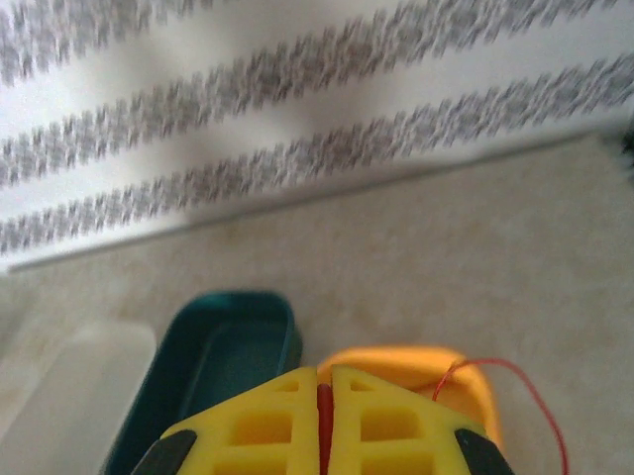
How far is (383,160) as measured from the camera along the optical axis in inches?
22.92

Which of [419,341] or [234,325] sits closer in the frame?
[419,341]

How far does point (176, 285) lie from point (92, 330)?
131mm

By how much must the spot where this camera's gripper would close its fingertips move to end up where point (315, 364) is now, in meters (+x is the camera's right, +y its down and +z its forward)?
(-0.003, 0.106, 0.353)

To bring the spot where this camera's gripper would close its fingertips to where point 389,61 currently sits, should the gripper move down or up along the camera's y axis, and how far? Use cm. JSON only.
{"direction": "up", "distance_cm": 25.5}

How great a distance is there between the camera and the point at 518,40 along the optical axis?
1.471 ft

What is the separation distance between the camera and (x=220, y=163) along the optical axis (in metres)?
0.597

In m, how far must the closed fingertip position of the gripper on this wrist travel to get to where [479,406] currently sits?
0.308

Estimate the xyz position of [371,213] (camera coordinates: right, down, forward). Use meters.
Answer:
(0.080, -0.042, 0.570)

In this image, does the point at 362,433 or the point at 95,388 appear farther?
the point at 95,388

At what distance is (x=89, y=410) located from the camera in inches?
19.82

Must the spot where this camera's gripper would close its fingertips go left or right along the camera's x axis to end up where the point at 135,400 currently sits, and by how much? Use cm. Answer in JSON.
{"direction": "left", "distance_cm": 19.5}

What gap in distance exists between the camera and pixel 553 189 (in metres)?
0.493

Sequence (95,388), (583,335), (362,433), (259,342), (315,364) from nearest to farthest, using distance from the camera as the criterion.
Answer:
(362,433)
(583,335)
(315,364)
(259,342)
(95,388)

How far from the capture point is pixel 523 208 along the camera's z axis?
490 mm

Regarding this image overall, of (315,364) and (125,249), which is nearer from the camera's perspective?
(315,364)

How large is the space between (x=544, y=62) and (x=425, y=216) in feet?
0.759

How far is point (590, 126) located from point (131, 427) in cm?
67.5

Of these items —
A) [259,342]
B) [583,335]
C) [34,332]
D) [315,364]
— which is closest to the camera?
[583,335]

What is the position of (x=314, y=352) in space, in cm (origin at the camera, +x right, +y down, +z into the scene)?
(-0.3, 13.0, 45.7)

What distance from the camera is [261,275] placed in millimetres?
562

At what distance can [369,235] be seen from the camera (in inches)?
21.44

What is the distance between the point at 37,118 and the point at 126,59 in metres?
0.179

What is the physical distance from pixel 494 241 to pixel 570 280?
3.57 inches

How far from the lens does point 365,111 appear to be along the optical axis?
524mm

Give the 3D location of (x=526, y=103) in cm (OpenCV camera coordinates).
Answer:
(27.4, -18.1, 50.5)

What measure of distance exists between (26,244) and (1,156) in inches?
8.77
